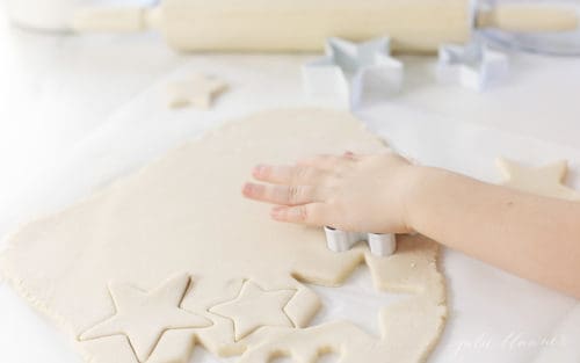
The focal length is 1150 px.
Estimate the distance between the camera and the spot at pixel (517, 150).

Its depth is about 89.1 centimeters.

i need the depth for the star-shaped dough cutout at (146, 314)

Around 77.4 centimeters.

Tell me how far into the scene the metal star cookie cutter at (353, 71) sits, measured from the camera.

Looks like 102.2 centimeters.

How long would a straight line from the star-shaped dough cutout at (146, 314) to the metal star cookie cutter at (353, 71) be?

That's roughly 34.6 centimeters.

How far off is the spot at pixel (414, 78) from whoever took this picture?

The spot at pixel (414, 78) sits about 101.0 centimeters away.

Compute the depth of the spot at pixel (24, 73) in camera coordinates.

Roughly 110.3 centimeters.

What's the length of the vector from the spot at pixel (517, 150) to the spot at pixel (522, 94)?

9.2 centimeters or so.

